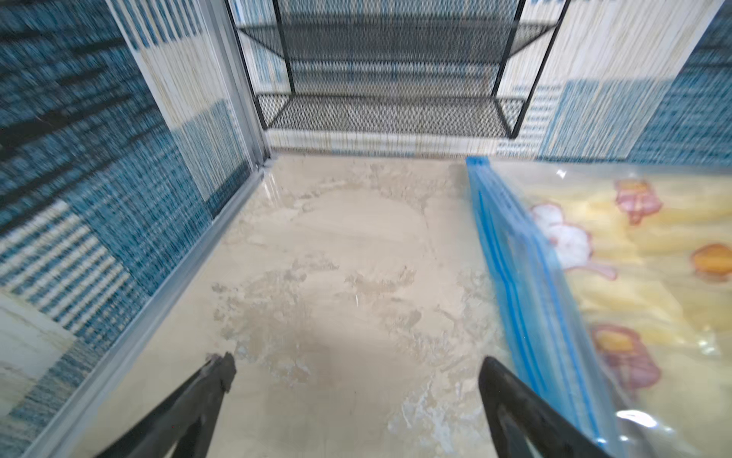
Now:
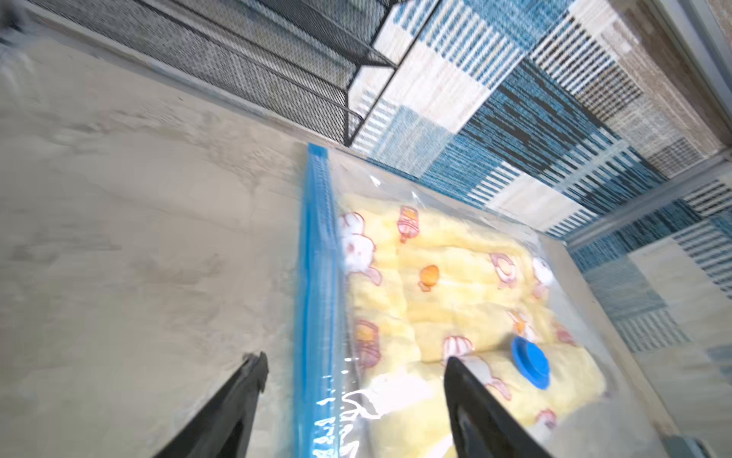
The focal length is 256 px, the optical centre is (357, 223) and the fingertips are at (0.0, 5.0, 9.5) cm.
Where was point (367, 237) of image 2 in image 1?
[573, 226]
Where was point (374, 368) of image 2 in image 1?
[652, 388]
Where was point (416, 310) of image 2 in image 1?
[703, 311]
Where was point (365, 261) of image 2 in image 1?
[580, 253]
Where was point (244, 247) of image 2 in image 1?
[428, 259]
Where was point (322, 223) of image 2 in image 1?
[510, 217]
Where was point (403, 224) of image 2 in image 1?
[627, 201]
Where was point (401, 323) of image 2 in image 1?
[680, 330]
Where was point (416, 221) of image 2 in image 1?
[650, 193]
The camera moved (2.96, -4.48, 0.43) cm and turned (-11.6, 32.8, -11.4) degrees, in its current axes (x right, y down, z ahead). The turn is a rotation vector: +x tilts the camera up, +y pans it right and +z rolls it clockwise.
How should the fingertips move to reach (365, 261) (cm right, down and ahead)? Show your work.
Same point in image 1: (580, 253)
Lens distortion: small
With the camera's turn undone = (580, 253) rotated by (11.6, -32.8, 11.4) degrees = (391, 219)
Parallax in y = 219 - 261 = -42 px
Pixels from centre = 219 - 223 = -4 px
Depth = (focal length · move down - pixels from centre · move ahead) / parallax = (256 · (-4.48) - (-4) · 0.43) / (-42) = (-1146.88 - (-1.72)) / (-42) = -1145.16 / (-42) = 27.3 cm
Right of the camera ≈ 0.8 cm
Down from the camera ≈ 3.8 cm
Offset = (right, down, depth) - fingertips = (0.8, 3.8, 27.3) - (0.0, 5.0, 9.5) = (0.8, -1.2, 17.8) cm
Between the fingers? no
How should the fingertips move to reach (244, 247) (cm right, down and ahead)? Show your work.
Same point in image 1: (428, 259)
Lens distortion: small
With the camera's turn undone = (428, 259) rotated by (11.6, -32.8, 11.4) degrees = (274, 204)
Parallax in y = 204 - 247 = -43 px
Pixels from centre = 204 - 223 = -19 px
Depth = (focal length · move down - pixels from centre · move ahead) / parallax = (256 · (-4.48) - (-19) · 0.43) / (-43) = (-1146.88 - (-8.17)) / (-43) = -1138.71 / (-43) = 26.5 cm
Right of the camera ≈ -11.7 cm
Down from the camera ≈ 2.3 cm
Offset = (right, down, depth) - fingertips = (-11.7, 2.3, 26.5) - (0.0, 5.0, 9.5) = (-11.7, -2.7, 17.0) cm
Between the fingers? no
